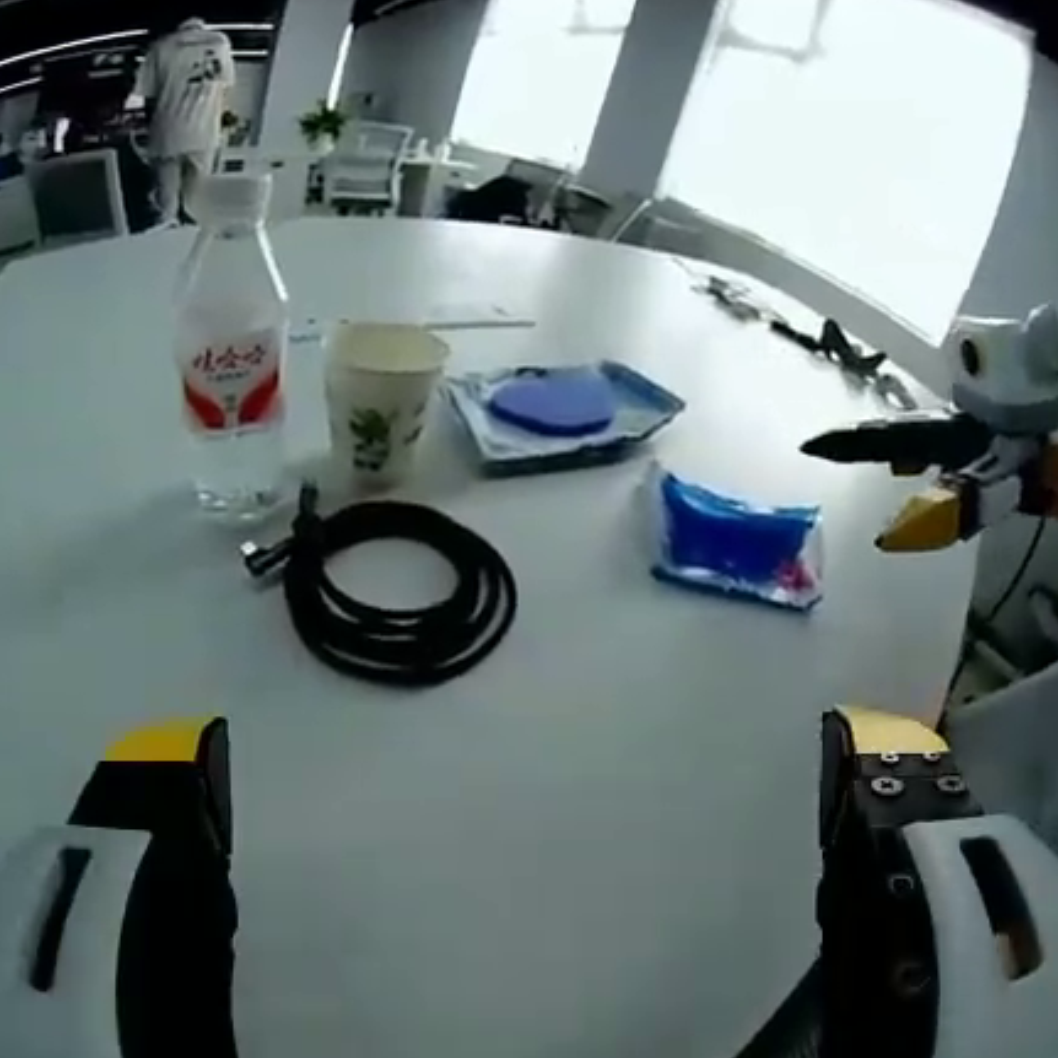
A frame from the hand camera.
Prompt: With the camera held level facing south, which way from centre lies the blue tissue pack near <722, 546>, west or east?
Response: West

Prompt: If a tool sweeps the blue disc near <543, 401> rightward in the camera image, does the blue disc near <543, 401> get closer to the blue tissue pack near <722, 546>?
Response: Yes

Prompt: Working rightmost-first in the camera view, which should be grasped before the other, the paper cup near <374, 352> or the blue disc near <543, 401>?
Response: The blue disc

Prompt: Suppose the gripper picks items starting from the bottom of the frame and working up. Which of the blue tissue pack near <722, 546> or the paper cup near <374, 352> does it pick second?
Response: The paper cup

